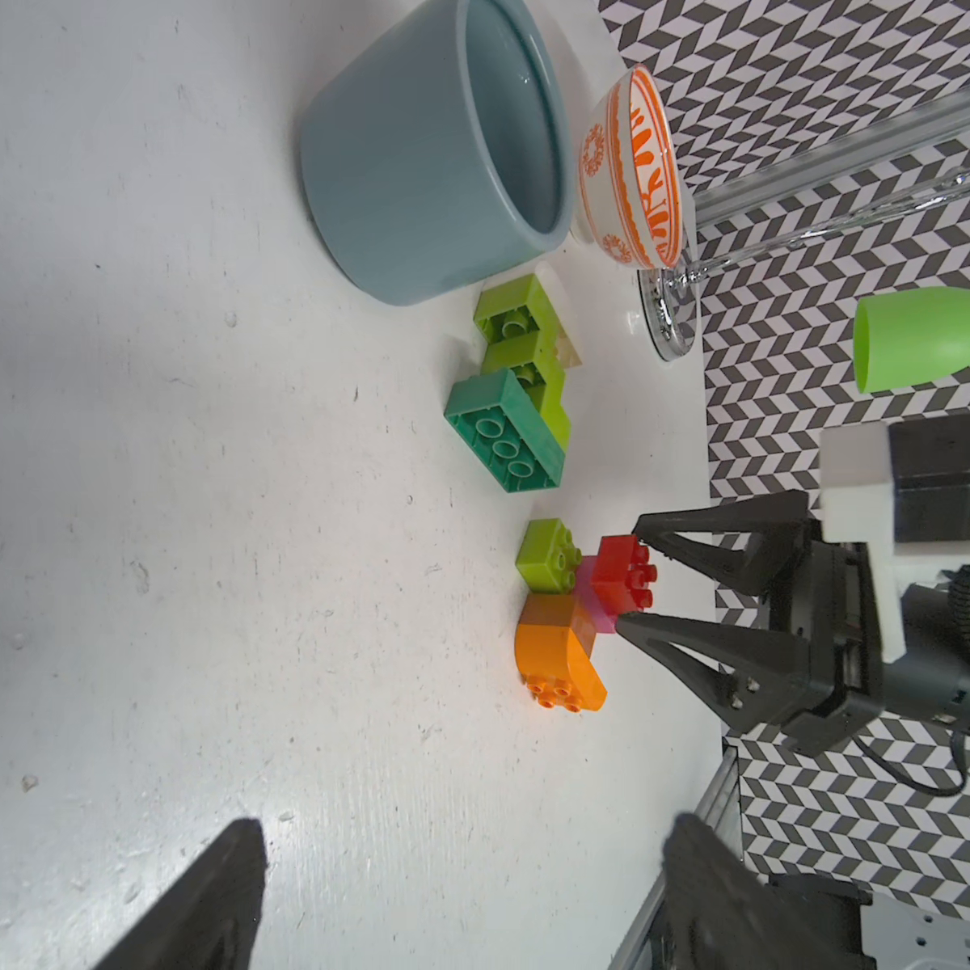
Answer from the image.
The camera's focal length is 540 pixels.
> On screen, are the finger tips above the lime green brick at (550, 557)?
No.
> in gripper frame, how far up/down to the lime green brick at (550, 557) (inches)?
Down by 2.5 inches.
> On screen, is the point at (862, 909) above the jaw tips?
No.
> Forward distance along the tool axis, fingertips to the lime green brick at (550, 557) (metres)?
Roughly 0.196 metres.
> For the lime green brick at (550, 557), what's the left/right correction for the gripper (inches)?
Right by 2.4 inches.
